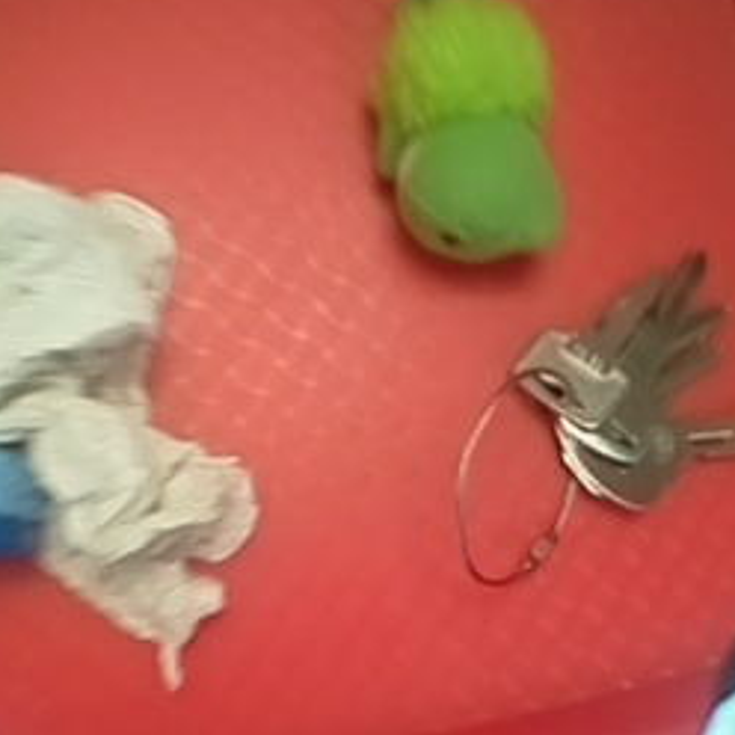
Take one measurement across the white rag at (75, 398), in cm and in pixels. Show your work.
True size ≈ 11.3 cm
Edges: (4, 176), (167, 682)
Size in the image = √((167 − 4)² + (682 − 176)²) = 532 px
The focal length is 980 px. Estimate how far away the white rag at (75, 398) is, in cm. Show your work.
Depth = focal length × true size ÷ size in the image = 980 × 11.3 ÷ 532 = 20.8 cm
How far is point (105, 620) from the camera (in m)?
0.22
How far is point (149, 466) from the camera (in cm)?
20.5
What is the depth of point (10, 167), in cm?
23.0
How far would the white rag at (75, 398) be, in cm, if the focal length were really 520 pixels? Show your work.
Depth = focal length × true size ÷ size in the image = 520 × 11.3 ÷ 532 = 11.0 cm
